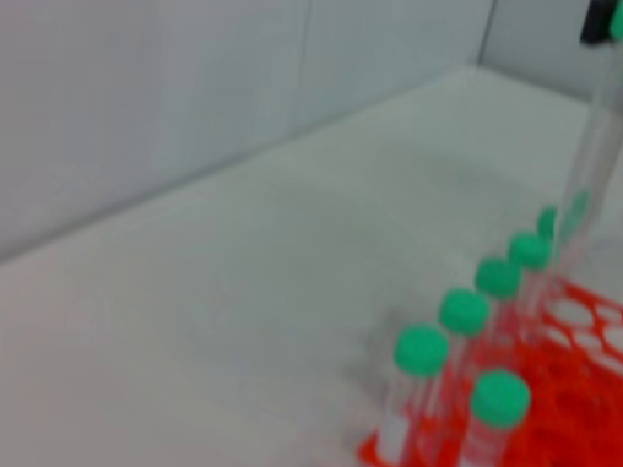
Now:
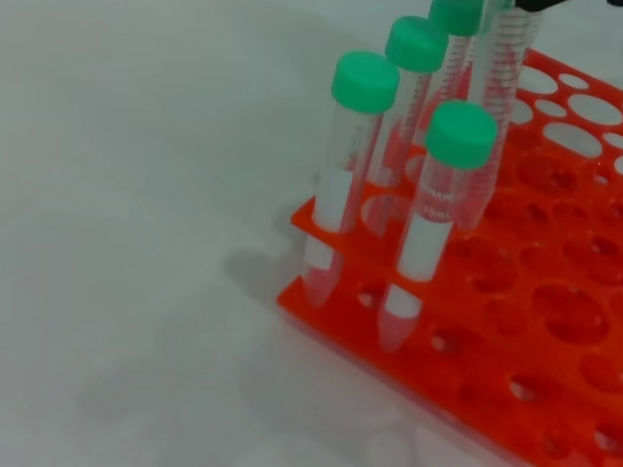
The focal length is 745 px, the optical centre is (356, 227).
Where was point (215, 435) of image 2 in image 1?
out of view
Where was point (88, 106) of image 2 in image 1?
[187, 326]
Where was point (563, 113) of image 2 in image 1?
[598, 344]
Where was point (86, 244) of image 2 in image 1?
[181, 459]
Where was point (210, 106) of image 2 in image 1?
[288, 323]
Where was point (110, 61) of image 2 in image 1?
[207, 283]
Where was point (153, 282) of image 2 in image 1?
out of view
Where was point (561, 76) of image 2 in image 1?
[596, 307]
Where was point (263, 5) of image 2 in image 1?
[335, 226]
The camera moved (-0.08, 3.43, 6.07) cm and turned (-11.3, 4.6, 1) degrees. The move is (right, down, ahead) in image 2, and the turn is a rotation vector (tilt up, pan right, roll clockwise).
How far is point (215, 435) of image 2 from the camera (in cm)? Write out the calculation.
Match in image 1: out of view, so can't triangulate
Depth by eye ≈ 26.4 cm
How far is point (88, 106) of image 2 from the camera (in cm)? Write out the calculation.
Match in image 1: (187, 326)
Lens distortion: small
Corrected for the turn = (187, 326) rotated by (11.3, -4.6, -1) degrees = (125, 182)
Shift in y = 182 - 106 = 76 px
Pixels from centre = 182 - 227 = -45 px
Depth = (focal length · move down - pixels from centre · move ahead) / shift = (745 · 3.43 - (-45) · 6.07) / 76 = (2555.35 - (-273.15)) / 76 = 2828.5 / 76 = 37.2 cm
